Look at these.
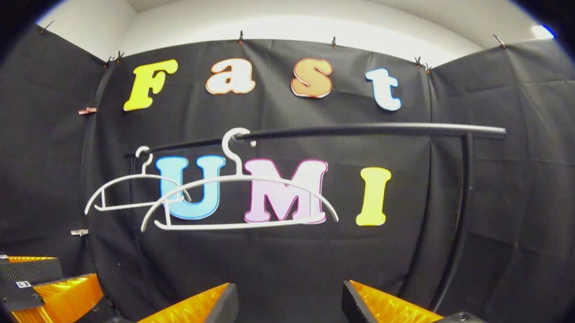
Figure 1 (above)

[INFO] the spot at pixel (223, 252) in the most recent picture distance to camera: 81.9 cm
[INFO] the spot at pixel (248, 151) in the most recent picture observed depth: 88.1 cm
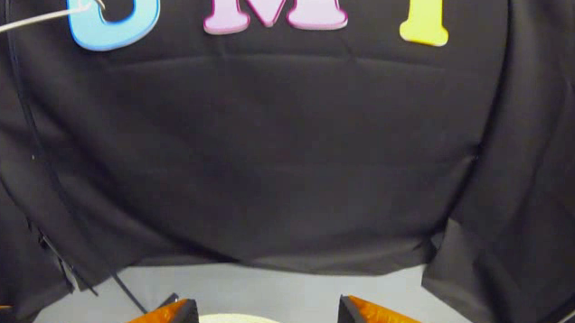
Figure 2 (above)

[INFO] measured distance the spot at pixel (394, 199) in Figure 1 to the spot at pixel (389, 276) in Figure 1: 45.1 cm
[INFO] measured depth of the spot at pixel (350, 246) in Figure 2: 108.1 cm
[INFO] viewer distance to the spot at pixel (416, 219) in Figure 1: 89.9 cm
